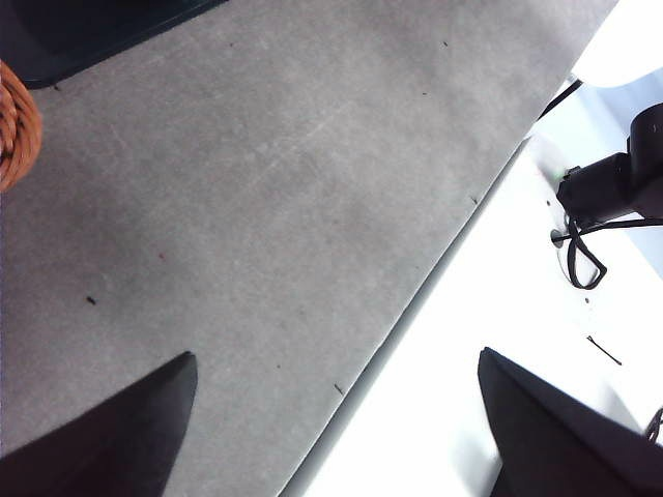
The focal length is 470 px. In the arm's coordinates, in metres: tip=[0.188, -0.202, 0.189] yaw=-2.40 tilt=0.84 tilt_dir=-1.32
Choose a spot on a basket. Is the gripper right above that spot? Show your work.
Basket: pixel (19, 114)
Where the gripper would land: (199, 397)
Error right in the picture ≈ -0.100 m
Error up in the picture ≈ 0.108 m
Picture right, in the arm's axes = (cos(yaw), sin(yaw)) = (cos(-2.40), sin(-2.40)) = (-0.737, -0.675)
Picture up, in the arm's axes = (-sin(yaw), cos(yaw)) = (0.675, -0.737)
Move = error right · picture right + error up · picture up = -0.100 · (-0.737, -0.675) + 0.108 · (0.675, -0.737) = (0.147, -0.012) m
Goal = tip + move = (0.188, -0.202) + (0.147, -0.012) = (0.335, -0.214) m
Length of the move = √(0.147² + (-0.012)²) = 0.147 m
Lined up (within 0.02 m)? 0.147 ≥ 0.02, so no
